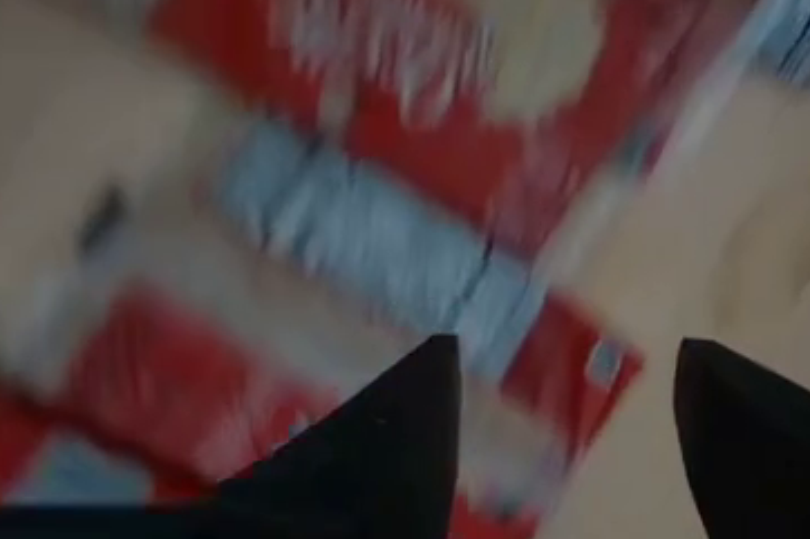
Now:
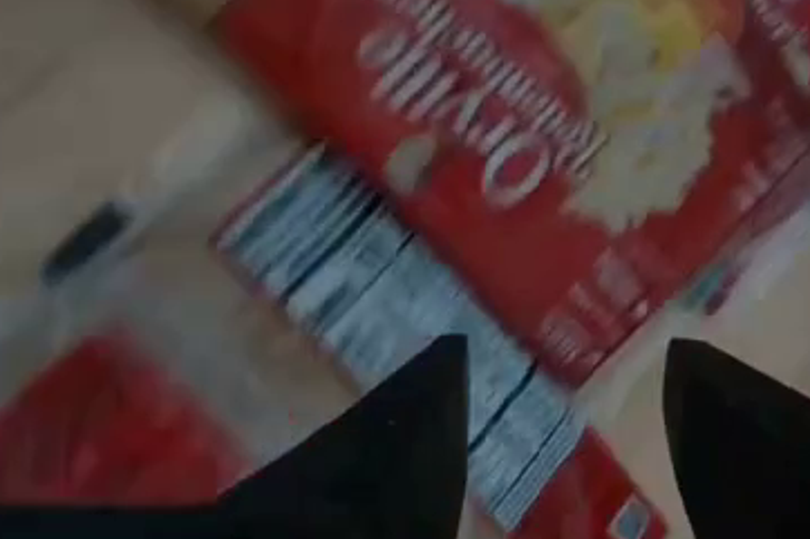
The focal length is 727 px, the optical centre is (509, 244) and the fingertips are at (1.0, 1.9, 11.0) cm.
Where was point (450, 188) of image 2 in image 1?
[378, 118]
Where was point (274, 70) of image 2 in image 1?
[207, 59]
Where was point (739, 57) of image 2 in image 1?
out of view
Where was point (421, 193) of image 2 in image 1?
[354, 127]
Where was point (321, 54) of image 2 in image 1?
[241, 35]
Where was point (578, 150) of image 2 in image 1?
[480, 61]
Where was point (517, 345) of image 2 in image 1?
[470, 232]
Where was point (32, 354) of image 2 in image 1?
[88, 310]
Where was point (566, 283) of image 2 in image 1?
[500, 174]
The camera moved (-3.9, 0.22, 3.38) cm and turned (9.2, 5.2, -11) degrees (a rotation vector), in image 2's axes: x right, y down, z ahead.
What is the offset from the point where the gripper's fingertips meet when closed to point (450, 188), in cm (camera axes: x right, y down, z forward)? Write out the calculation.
In image 1: (378, 118)
Lens distortion: small
With the camera's turn undone = (378, 118) rotated by (-9.2, -5.2, 11) degrees = (327, 205)
Shift in x = 327 - 450 = -123 px
Pixels from centre = 327 - 509 = -182 px
Depth = (focal length × move right - pixels from centre × move ahead) / shift = (727 × (-3.9) - (-182) × 3.38) / (-123) = (-2835.3 - (-615.16)) / (-123) = -2220.14 / (-123) = 18.0 cm
Right of the camera = (x - centre x) × depth / focal length = (450 - 509) × 18.0 / 727 = -1.5 cm
Down from the camera = (y - centre y) × depth / focal length = (188 - 244) × 18.0 / 727 = -1.4 cm
Offset = (right, down, depth) - fingertips = (-1.5, -1.4, 18.0) - (1.0, 1.9, 11.0) = (-2.5, -3.3, 7.0) cm
If I closed now, would that point be between the fingertips? no
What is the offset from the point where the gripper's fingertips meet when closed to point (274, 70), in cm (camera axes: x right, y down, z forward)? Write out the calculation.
In image 1: (207, 59)
Lens distortion: small
With the camera's turn undone = (207, 59) rotated by (-9.2, -5.2, 11) degrees = (169, 114)
Shift in x = 169 - 274 = -105 px
Pixels from centre = 169 - 509 = -340 px
Depth = (focal length × move right - pixels from centre × move ahead) / shift = (727 × (-3.9) - (-340) × 3.38) / (-105) = (-2835.3 - (-1149.2)) / (-105) = -1686.1 / (-105) = 16.1 cm
Right of the camera = (x - centre x) × depth / focal length = (274 - 509) × 16.1 / 727 = -5.2 cm
Down from the camera = (y - centre y) × depth / focal length = (70 - 244) × 16.1 / 727 = -3.9 cm
Offset = (right, down, depth) - fingertips = (-5.2, -3.9, 16.1) - (1.0, 1.9, 11.0) = (-6.2, -5.8, 5.1) cm
If I closed now, would that point be between the fingertips? no
